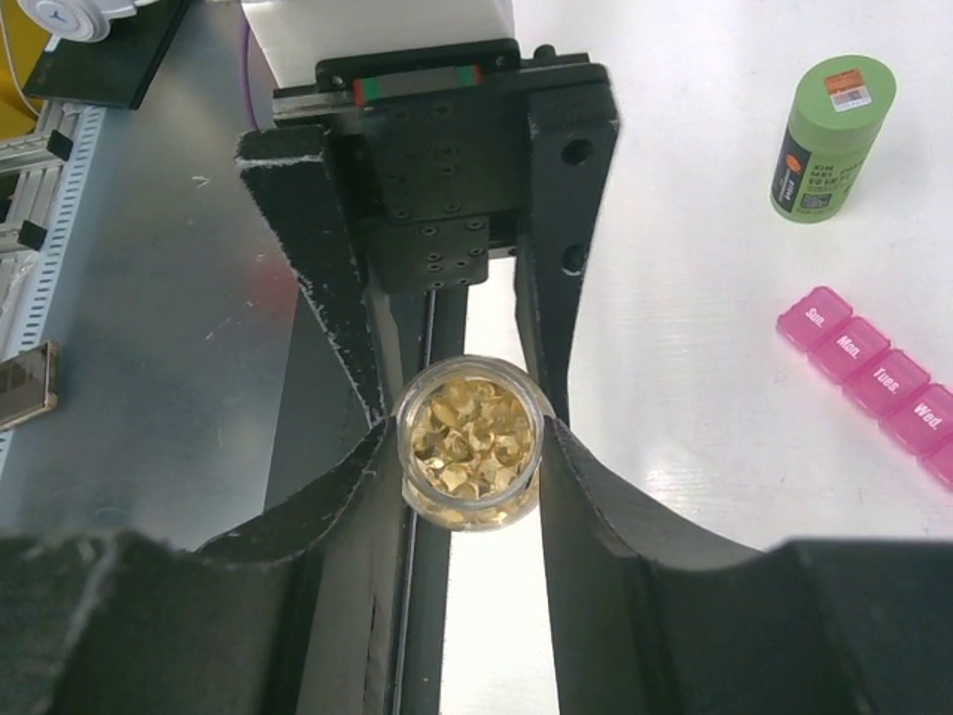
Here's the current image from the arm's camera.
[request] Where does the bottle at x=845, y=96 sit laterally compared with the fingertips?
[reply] Estimate: 20.6 centimeters to the right.
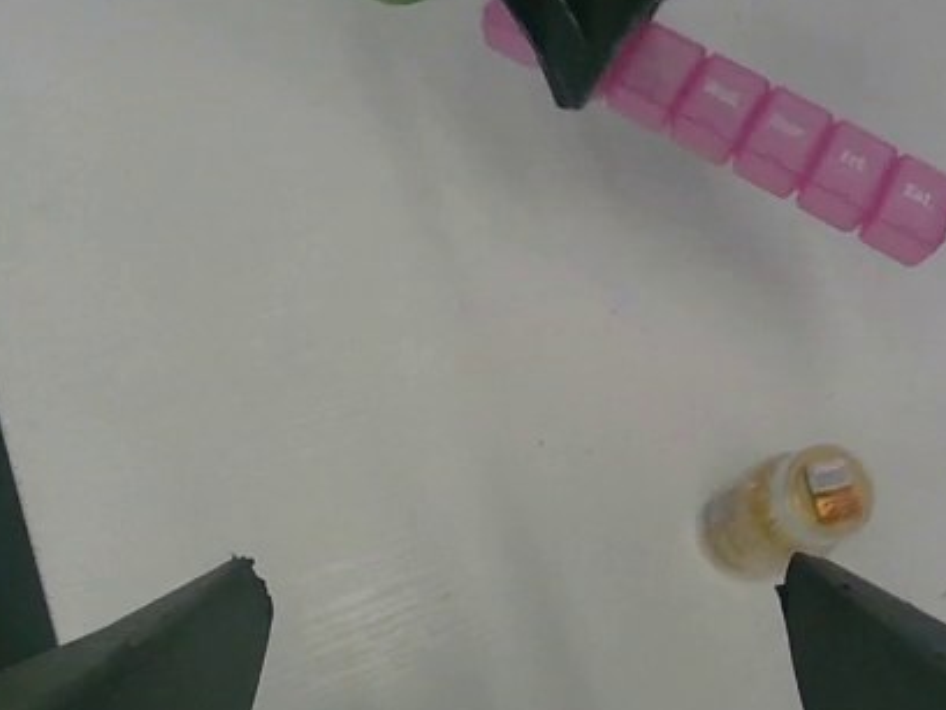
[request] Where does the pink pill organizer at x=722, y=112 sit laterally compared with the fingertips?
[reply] Estimate: 7.3 centimeters to the right.
